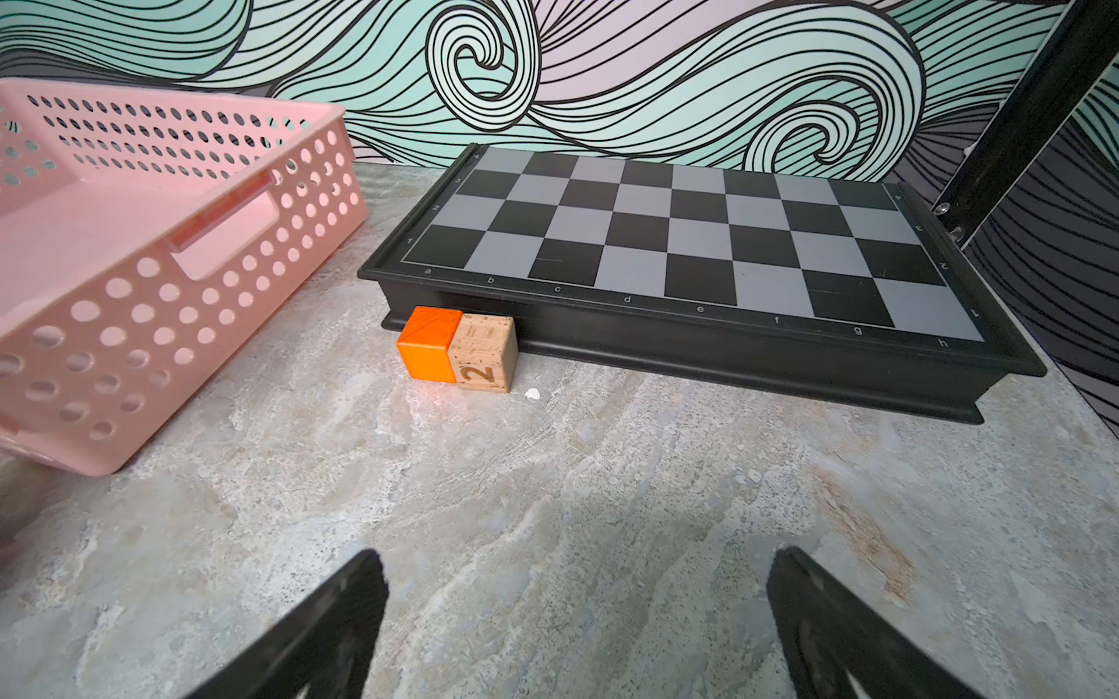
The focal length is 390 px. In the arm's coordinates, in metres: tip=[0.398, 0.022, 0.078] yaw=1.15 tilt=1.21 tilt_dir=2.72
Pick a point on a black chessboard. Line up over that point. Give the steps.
Black chessboard: at (697, 243)
Where the gripper would land: (568, 632)
Error right in the image ≈ 0.081 m
Error up in the image ≈ 0.185 m
Image right, in the arm's axes = (cos(yaw), sin(yaw)) = (cos(1.15), sin(1.15)) = (0.408, 0.913)
Image up, in the arm's axes = (-sin(yaw), cos(yaw)) = (-0.913, 0.408)
Move = error right × image right + error up × image up = 0.081 × (0.408, 0.913) + 0.185 × (-0.913, 0.408) = (-0.136, 0.149) m
New position = tip + move = (0.398, 0.022) + (-0.136, 0.149) = (0.262, 0.171) m
Length of the move = √((-0.136)² + 0.149²) = 0.202 m
Lined up before moving (within 0.02 m)? 0.202 ≥ 0.02, so no
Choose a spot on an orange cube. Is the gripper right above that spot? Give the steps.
Orange cube: at (426, 350)
Where the gripper would land: (568, 632)
Error right in the image ≈ -0.076 m
Error up in the image ≈ 0.113 m
Image right, in the arm's axes = (cos(yaw), sin(yaw)) = (cos(1.15), sin(1.15)) = (0.408, 0.913)
Image up, in the arm's axes = (-sin(yaw), cos(yaw)) = (-0.913, 0.408)
Move = error right × image right + error up × image up = -0.076 × (0.408, 0.913) + 0.113 × (-0.913, 0.408) = (-0.134, -0.023) m
New position = tip + move = (0.398, 0.022) + (-0.134, -0.023) = (0.264, -0.001) m
Length of the move = √((-0.134)² + (-0.023)²) = 0.136 m
Lined up (within 0.02 m)? 0.136 ≥ 0.02, so no
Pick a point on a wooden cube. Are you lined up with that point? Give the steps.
Wooden cube: at (485, 359)
Where the gripper would land: (568, 632)
Error right in the image ≈ -0.043 m
Error up in the image ≈ 0.107 m
Image right, in the arm's axes = (cos(yaw), sin(yaw)) = (cos(1.15), sin(1.15)) = (0.408, 0.913)
Image up, in the arm's axes = (-sin(yaw), cos(yaw)) = (-0.913, 0.408)
Move = error right × image right + error up × image up = -0.043 × (0.408, 0.913) + 0.107 × (-0.913, 0.408) = (-0.115, 0.004) m
New position = tip + move = (0.398, 0.022) + (-0.115, 0.004) = (0.283, 0.026) m
Length of the move = √((-0.115)² + 0.004²) = 0.115 m
Lined up (within 0.02 m)? 0.115 ≥ 0.02, so no
